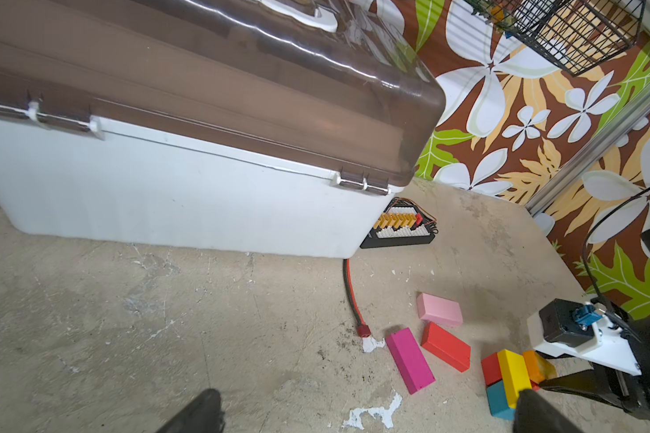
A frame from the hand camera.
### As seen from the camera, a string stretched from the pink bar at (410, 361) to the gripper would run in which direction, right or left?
left

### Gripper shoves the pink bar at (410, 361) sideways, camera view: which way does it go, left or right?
right

